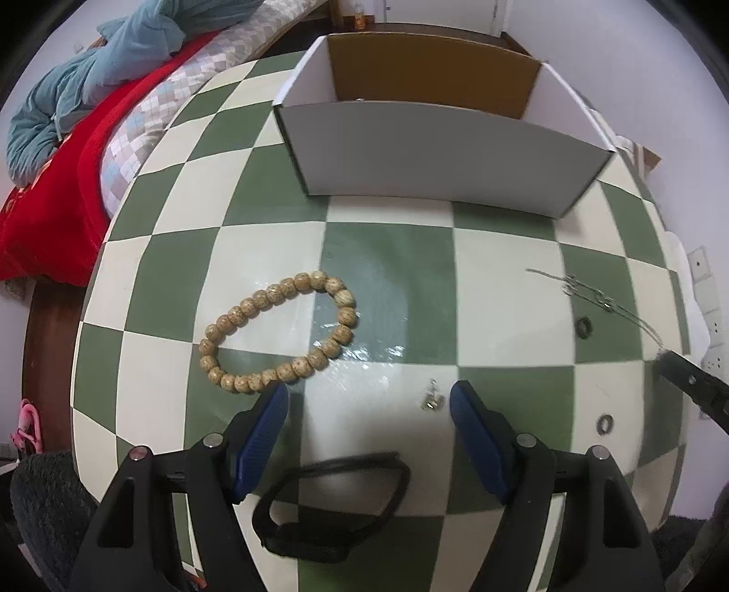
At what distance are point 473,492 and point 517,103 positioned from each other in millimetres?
290

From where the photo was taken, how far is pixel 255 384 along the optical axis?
130 millimetres

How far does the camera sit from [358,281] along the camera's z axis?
0.149 m

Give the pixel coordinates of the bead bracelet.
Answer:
(278, 332)

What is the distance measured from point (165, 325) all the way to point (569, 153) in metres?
0.259

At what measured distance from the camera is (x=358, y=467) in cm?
11.9

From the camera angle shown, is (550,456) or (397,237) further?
(397,237)

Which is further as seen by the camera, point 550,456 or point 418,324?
point 418,324

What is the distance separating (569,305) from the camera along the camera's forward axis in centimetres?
13.8

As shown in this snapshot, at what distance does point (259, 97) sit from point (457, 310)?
0.285 m

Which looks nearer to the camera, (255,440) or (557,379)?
(255,440)

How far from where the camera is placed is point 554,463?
0.189ft

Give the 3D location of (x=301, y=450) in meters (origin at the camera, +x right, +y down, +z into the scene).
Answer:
(-0.033, 0.071, 0.125)

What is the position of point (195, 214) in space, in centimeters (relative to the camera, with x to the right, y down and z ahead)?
(-12.8, -7.1, 17.1)

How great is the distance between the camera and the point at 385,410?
12.9cm

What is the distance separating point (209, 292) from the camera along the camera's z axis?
15.2 cm

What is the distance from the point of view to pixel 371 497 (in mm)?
116

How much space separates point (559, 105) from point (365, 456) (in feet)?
0.843
